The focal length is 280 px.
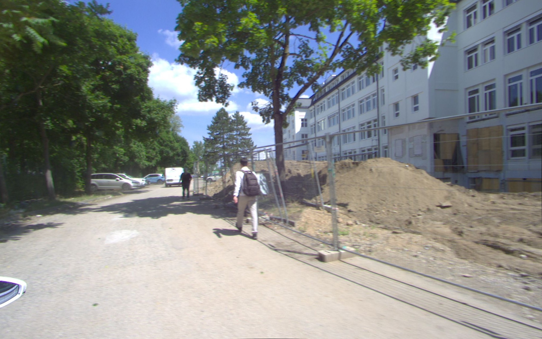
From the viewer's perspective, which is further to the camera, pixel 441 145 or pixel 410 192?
pixel 441 145

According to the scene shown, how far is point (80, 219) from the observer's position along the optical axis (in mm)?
8740

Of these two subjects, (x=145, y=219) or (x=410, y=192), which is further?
(x=410, y=192)

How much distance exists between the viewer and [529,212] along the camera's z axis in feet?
28.2

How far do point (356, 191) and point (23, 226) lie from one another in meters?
10.5

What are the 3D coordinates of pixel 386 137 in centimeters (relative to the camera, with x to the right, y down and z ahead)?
(1662, -514, 3990)

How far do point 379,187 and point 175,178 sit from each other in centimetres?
2310

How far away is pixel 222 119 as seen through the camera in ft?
236

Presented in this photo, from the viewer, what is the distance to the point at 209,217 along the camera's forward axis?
28.8ft

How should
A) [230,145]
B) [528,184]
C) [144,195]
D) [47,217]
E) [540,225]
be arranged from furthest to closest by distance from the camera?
1. [230,145]
2. [528,184]
3. [144,195]
4. [47,217]
5. [540,225]

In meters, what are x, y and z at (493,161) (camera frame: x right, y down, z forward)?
(19.94, -1.12, 24.94)

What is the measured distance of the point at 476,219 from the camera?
26.8ft

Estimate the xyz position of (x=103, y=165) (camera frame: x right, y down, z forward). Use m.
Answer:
(-18.77, -1.01, 30.97)

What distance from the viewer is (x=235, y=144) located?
225 feet

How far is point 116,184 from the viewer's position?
2536cm

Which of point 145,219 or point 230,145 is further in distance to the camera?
point 230,145

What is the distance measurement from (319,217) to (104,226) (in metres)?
5.84

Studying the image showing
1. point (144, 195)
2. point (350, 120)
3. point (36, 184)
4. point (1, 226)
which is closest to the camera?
point (1, 226)

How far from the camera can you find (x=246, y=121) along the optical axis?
70009mm

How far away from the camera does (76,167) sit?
23821mm

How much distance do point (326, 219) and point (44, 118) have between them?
540 inches

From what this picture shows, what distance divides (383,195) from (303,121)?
208 feet

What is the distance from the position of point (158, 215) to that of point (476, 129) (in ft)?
96.6
